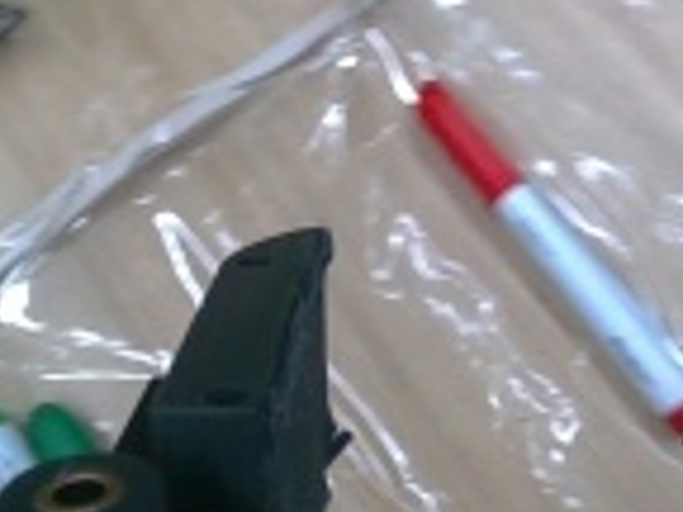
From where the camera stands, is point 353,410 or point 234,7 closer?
Comparing point 353,410 with point 234,7, the nearer to the camera is point 353,410.
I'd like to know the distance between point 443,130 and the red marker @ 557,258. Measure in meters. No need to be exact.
The direct distance between point 443,130 and the red marker @ 557,258 works out to 0.05 meters.
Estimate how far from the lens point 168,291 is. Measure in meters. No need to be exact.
From where the picture was taken, point 168,291 is about 0.33 meters away.
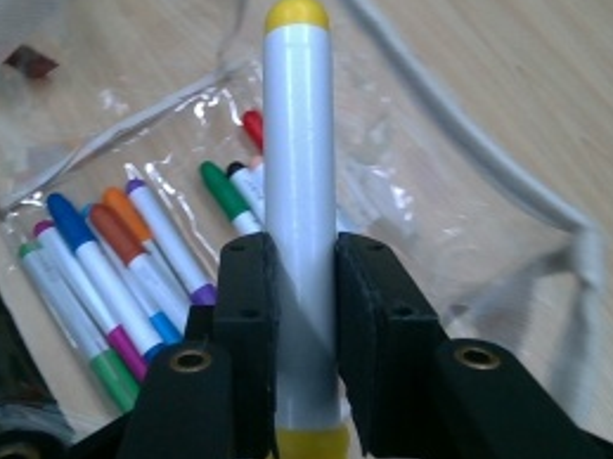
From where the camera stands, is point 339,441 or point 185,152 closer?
Comparing point 339,441 with point 185,152, the nearer to the camera is point 339,441.
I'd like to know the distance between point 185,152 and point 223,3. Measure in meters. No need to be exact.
The direct distance between point 185,152 and point 223,3 works out to 0.14 meters.
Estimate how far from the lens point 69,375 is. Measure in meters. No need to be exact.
From where the picture was taken, point 69,375 is about 0.30 meters away.
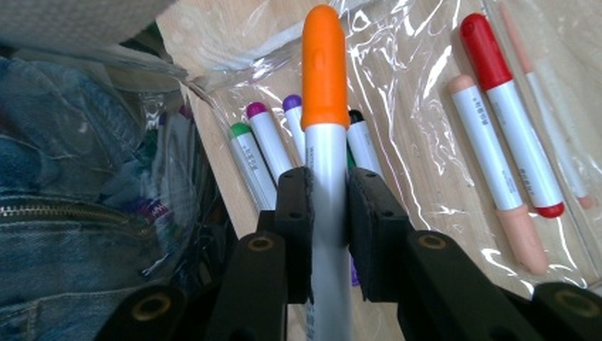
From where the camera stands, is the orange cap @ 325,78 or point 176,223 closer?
Comparing the orange cap @ 325,78 with point 176,223, the nearer to the camera is the orange cap @ 325,78.
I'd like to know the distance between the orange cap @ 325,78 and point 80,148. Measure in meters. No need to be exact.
The direct distance between the orange cap @ 325,78 and point 80,148 works out to 0.21 meters.
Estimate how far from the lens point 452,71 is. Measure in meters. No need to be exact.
From where the picture was taken, point 452,71 is about 0.20 meters away.
